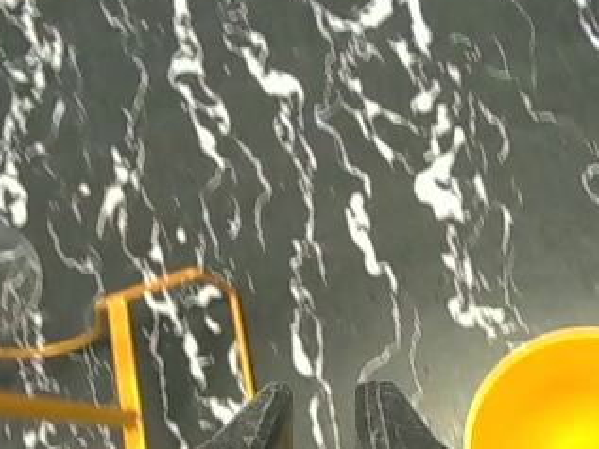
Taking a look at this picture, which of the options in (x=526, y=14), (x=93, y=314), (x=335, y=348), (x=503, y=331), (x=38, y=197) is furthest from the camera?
(x=38, y=197)

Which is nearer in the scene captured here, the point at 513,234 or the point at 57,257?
the point at 513,234

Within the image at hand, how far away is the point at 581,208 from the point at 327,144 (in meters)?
0.17

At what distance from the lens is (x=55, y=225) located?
54.4 centimetres

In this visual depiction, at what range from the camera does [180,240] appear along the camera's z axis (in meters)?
0.50

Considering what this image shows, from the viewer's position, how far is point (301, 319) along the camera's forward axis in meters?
0.45

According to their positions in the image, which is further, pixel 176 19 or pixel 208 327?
pixel 176 19

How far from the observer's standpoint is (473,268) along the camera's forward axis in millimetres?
425

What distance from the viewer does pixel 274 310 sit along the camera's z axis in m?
0.46

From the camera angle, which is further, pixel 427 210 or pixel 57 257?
pixel 57 257

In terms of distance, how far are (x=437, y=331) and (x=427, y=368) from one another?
0.074 ft

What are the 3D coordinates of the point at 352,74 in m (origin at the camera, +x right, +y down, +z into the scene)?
(0.036, -0.097, 0.500)

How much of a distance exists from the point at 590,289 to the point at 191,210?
0.26 m

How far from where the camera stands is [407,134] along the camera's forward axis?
470 millimetres

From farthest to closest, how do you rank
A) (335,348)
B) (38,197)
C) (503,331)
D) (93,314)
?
1. (38,197)
2. (93,314)
3. (335,348)
4. (503,331)

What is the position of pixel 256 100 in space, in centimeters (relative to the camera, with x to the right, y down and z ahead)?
(-2.8, -8.2, 52.0)

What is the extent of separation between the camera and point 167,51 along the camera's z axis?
1.845ft

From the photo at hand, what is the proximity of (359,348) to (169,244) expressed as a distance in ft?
0.50

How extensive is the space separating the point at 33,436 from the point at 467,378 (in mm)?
288

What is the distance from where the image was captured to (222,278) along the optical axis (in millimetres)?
480

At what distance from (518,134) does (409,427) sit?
1.195ft

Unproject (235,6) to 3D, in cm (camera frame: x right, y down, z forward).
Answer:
(-4.4, -15.3, 55.4)

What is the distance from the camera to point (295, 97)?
509 millimetres
